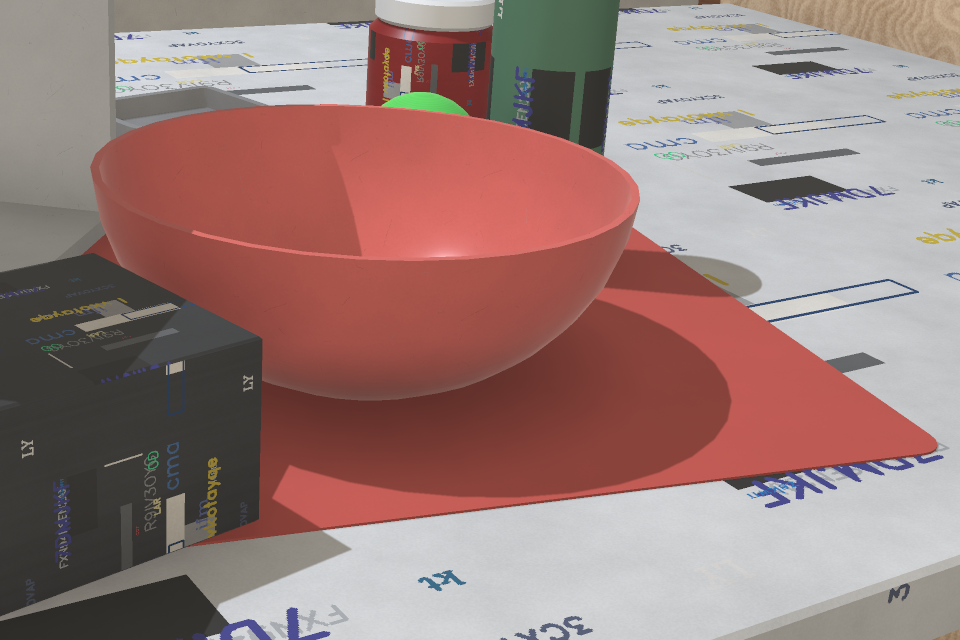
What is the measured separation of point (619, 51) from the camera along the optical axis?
1175mm

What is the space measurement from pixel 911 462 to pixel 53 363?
0.960 feet

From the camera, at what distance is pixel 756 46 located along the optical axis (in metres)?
1.234

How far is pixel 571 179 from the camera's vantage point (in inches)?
24.21

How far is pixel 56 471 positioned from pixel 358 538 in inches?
3.79

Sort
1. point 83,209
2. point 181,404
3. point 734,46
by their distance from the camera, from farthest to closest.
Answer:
1. point 734,46
2. point 83,209
3. point 181,404

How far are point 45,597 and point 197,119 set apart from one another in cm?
25.6

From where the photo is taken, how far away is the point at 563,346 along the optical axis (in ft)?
1.994

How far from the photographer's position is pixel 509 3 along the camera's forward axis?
64.2 centimetres

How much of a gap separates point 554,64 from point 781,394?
6.67 inches

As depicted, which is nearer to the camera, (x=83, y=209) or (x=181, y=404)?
(x=181, y=404)

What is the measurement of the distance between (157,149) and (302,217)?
7.1 centimetres

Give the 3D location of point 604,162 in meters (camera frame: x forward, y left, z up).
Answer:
(0.596, -0.048, 0.061)

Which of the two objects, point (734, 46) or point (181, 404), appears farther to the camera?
point (734, 46)

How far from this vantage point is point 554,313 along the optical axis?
0.514 metres

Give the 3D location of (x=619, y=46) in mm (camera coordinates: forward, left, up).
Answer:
(1193, -108, 212)

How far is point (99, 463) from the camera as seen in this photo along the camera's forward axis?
41.1 cm

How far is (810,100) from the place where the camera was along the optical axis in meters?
1.062

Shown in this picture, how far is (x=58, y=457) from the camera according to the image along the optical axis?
0.401 metres

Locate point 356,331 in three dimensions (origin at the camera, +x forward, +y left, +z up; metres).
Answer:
(0.484, 0.039, -0.004)

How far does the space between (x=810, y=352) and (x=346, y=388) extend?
8.12 inches

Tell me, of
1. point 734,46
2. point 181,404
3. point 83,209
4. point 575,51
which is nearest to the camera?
point 181,404
